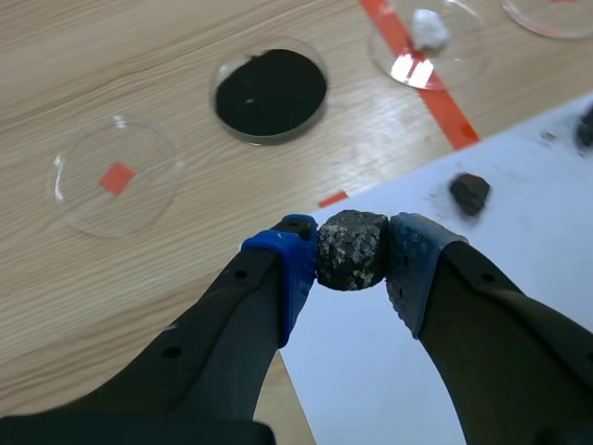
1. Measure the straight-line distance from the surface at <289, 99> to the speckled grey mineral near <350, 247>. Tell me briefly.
About 201 mm, straight-line.
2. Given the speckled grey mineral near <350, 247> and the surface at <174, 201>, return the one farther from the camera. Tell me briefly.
The surface at <174, 201>, I'd say.
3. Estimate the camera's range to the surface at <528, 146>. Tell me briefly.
Estimated at 277 mm.
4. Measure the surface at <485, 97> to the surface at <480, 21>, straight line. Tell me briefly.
I get 72 mm.
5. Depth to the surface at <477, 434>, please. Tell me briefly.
Depth: 96 mm.
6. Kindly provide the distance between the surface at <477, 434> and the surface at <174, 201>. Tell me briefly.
Best guess: 241 mm.
